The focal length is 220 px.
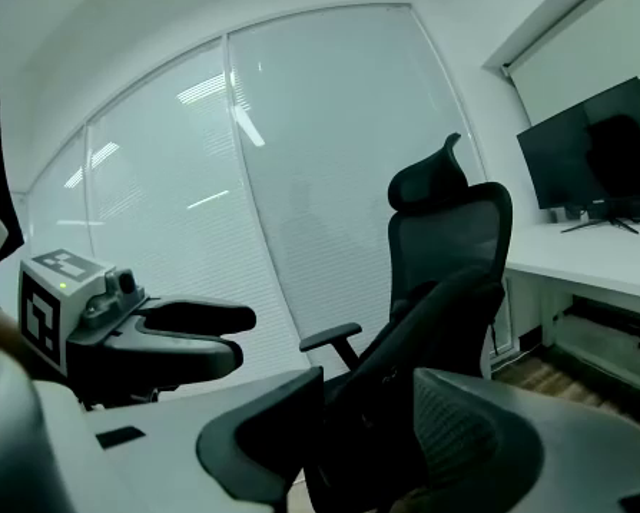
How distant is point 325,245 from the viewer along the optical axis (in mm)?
1037

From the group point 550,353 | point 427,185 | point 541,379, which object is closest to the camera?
point 427,185

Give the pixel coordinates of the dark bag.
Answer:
[393,386]

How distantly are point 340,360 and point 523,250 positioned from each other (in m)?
0.98

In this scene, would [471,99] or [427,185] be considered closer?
[427,185]

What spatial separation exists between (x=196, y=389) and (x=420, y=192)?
1.51 meters

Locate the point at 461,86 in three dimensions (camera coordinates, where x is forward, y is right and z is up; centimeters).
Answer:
(90.8, 78.5, 102.2)

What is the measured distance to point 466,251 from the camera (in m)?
0.45

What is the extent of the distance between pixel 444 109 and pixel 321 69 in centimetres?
71.8

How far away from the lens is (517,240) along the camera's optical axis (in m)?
0.72

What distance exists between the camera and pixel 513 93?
2.791ft

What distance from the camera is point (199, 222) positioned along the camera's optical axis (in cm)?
106.9

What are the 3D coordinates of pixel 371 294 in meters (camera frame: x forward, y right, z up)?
(1.035, 0.251, -0.189)

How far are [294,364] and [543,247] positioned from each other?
123.9cm

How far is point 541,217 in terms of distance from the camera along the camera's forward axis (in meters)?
0.88

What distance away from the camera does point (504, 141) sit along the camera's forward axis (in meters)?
0.90

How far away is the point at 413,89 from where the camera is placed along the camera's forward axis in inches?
37.54

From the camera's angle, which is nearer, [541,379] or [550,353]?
[541,379]
